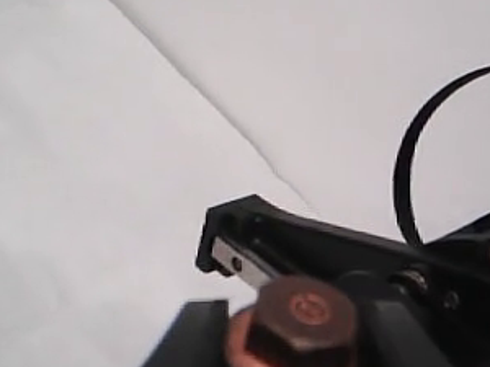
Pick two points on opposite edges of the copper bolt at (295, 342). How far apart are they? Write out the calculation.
Real size ≈ 1.6 cm
Endpoints: (228, 340), (355, 345)
Apparent size = √((355 - 228)² + (345 - 340)²) = 127 px
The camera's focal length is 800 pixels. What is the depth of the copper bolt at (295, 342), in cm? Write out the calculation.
Depth = focal length · real size / apparent size = 800 · 1.6 / 127 = 10.1 cm
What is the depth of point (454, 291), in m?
0.190
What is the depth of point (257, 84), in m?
0.833
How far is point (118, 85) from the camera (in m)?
0.766
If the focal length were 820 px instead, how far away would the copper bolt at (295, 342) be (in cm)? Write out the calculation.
Depth = focal length · real size / apparent size = 820 · 1.6 / 127 = 10.3 cm
